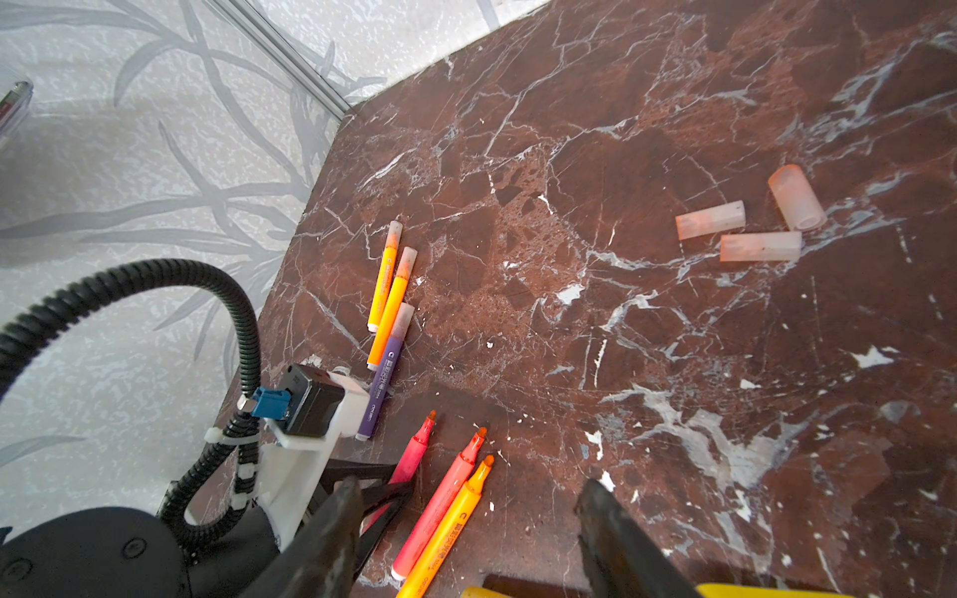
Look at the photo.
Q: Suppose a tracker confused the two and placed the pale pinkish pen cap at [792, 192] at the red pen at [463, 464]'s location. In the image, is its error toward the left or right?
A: Left.
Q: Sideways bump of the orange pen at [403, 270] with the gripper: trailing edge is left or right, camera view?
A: Right.
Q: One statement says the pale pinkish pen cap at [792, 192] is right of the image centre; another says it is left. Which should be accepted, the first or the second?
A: The first.
